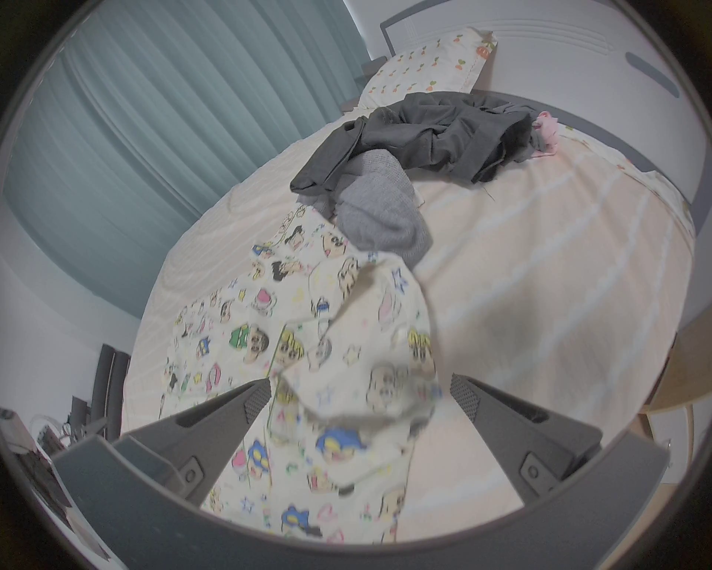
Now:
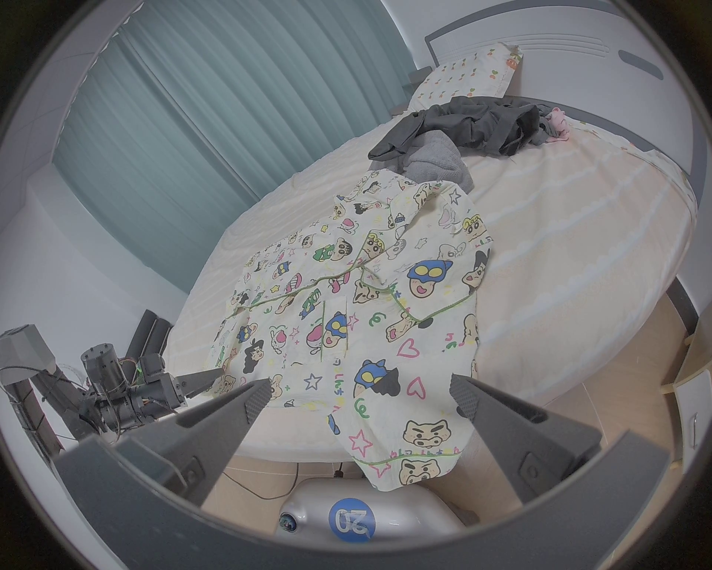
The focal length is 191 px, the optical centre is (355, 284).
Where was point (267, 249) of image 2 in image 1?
[193, 305]
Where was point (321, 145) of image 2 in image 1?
[265, 149]
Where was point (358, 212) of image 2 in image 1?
[277, 278]
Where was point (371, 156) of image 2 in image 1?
[293, 187]
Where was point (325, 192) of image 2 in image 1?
[253, 223]
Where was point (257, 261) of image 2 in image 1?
[184, 320]
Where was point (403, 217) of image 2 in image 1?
[326, 305]
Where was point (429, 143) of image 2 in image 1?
[368, 173]
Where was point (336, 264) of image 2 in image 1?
[249, 367]
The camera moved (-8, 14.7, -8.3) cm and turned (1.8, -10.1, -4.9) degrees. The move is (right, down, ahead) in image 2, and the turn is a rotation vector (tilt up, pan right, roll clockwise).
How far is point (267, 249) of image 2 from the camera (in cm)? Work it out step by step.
Same point in image 1: (193, 305)
Lens distortion: too large to triangulate
Estimated depth ≈ 57.3 cm
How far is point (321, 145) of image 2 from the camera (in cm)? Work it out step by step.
Same point in image 1: (265, 149)
Lens distortion: too large to triangulate
Estimated depth ≈ 130.5 cm
